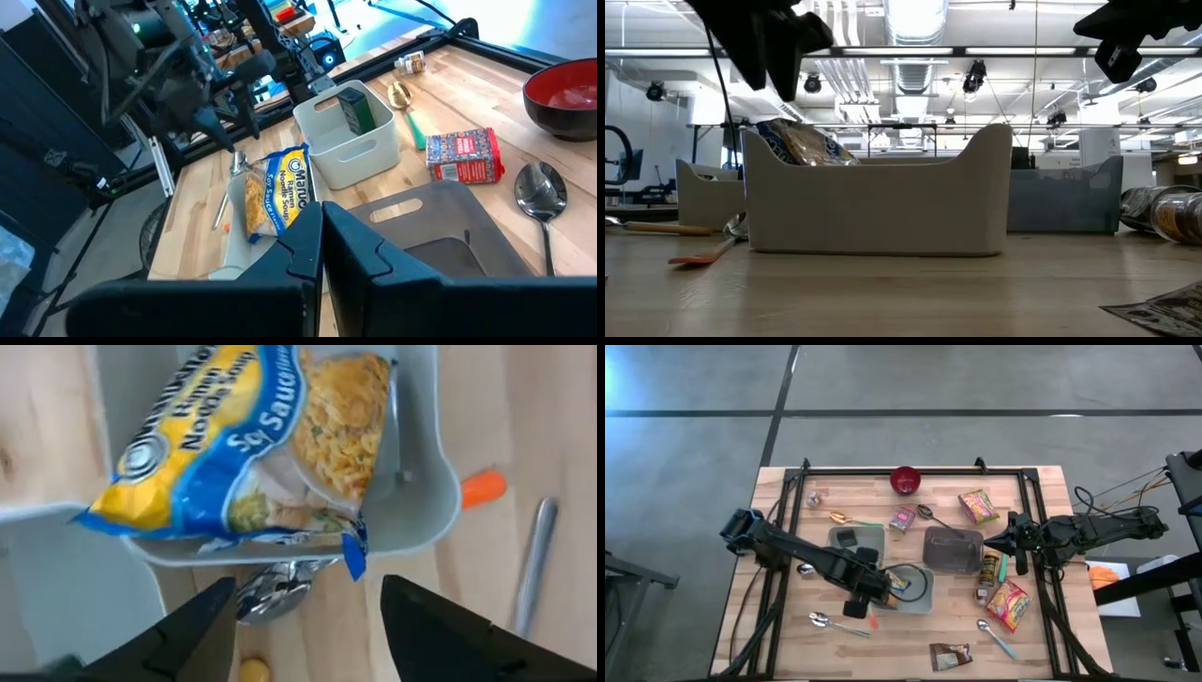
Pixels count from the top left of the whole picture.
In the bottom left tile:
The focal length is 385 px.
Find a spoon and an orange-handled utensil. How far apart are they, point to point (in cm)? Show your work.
Spoon: at (277, 586), depth ~ 22.2 cm
Orange-handled utensil: at (483, 486), depth ~ 21.4 cm
Gap across the image ~ 12.9 cm
Depth gap = 22.2 - 21.4 = 0.8 cm
Distance = sqrt(gap across the image**2 + depth gap**2) = sqrt(12.9**2 + 0.8**2) = 12.9 cm
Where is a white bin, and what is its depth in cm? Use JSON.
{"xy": [426, 496], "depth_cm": 17.8}
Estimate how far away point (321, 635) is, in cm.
24.3
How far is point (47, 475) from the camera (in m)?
0.245
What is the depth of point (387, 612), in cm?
9.9
